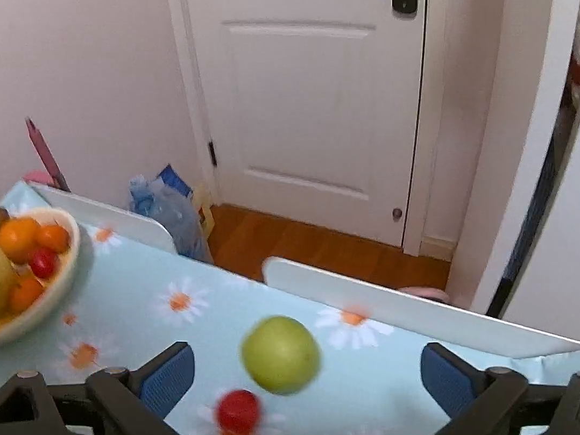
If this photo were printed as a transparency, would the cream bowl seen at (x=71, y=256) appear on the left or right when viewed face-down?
right

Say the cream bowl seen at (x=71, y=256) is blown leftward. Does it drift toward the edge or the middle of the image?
the edge

